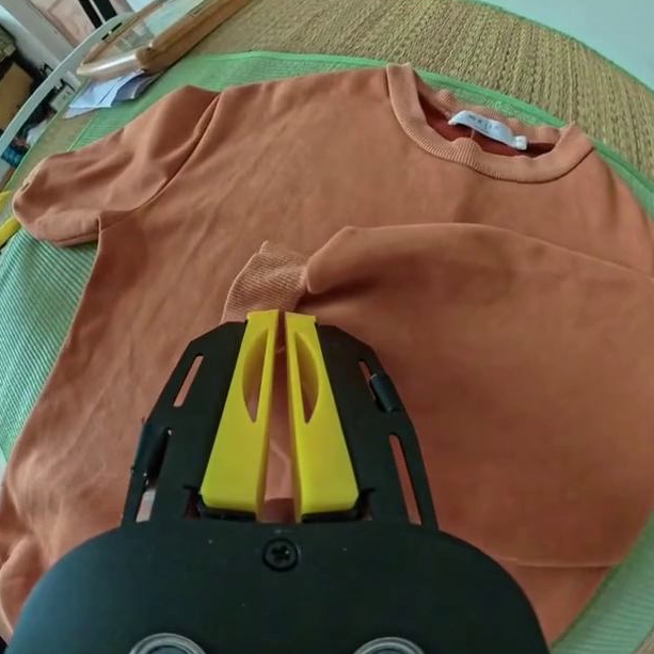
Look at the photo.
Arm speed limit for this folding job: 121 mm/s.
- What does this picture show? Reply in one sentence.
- A black gripper with yellow fingers is over an orange sweatshirt laid out on a green mat, with one sleeve folded across its front.
- From where the camera sits, does the green mat located at 25,318 lie nearer than the orange long sleeve shirt located at 427,230?
- No.
- What's the z-distance of pixel 254,155 from the camera (inches)?
- Approx. 10.6 in.
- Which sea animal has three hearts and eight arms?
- An octopus has three hearts and eight arms.
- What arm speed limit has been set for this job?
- 121 mm/s
- How much distance separates the camera from pixel 477,86 (inches)?
- Approx. 9.8 in.
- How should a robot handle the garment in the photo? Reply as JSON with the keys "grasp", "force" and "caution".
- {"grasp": "pinch the fabric at a cuff or edge", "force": "gentle but firm enough not to slip", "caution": "move slowly to avoid wrinkling or stretching the fabric"}
